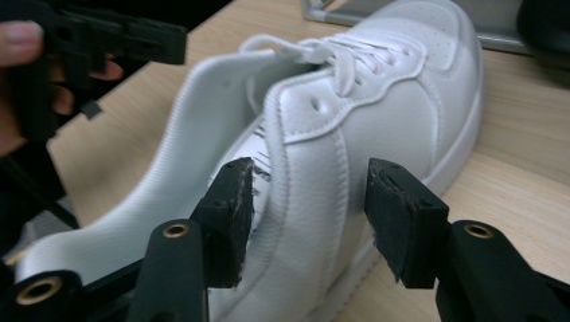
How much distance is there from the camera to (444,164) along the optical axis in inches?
5.86

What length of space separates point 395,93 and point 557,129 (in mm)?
120

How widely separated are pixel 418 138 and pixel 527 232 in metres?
0.076

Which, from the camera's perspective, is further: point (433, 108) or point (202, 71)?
point (433, 108)

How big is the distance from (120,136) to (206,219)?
0.297 m

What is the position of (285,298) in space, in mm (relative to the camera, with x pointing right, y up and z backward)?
(0, -44, -94)

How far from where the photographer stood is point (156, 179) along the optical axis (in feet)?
0.436

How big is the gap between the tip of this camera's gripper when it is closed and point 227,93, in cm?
5.1

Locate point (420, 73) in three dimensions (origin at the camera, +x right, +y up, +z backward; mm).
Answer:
(66, 43, -141)

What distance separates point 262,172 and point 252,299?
0.131 feet

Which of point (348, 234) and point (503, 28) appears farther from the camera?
point (503, 28)

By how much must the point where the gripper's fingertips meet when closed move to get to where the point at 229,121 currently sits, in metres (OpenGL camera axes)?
(-0.034, 0.025, -0.022)

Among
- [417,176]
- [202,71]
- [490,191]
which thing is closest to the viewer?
[202,71]

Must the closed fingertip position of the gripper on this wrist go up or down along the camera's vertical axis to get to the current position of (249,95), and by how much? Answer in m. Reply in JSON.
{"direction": "up", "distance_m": 0.036}

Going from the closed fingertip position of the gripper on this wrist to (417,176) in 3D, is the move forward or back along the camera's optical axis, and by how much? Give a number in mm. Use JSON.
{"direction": "forward", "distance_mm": 24}

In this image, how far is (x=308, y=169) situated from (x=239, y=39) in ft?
1.053

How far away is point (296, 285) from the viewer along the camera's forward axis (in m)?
0.094

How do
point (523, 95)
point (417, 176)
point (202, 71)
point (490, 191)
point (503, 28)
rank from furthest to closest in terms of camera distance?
point (503, 28) > point (523, 95) > point (490, 191) > point (417, 176) > point (202, 71)

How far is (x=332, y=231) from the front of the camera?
97 millimetres

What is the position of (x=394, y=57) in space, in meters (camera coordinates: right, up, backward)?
(0.053, 0.050, -0.141)

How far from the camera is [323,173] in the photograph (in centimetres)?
9.2

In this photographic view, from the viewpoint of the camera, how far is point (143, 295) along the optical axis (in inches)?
1.83

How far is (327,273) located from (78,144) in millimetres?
344

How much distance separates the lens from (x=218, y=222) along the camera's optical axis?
6.6cm

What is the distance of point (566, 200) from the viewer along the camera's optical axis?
147 mm

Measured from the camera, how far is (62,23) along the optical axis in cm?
17.5
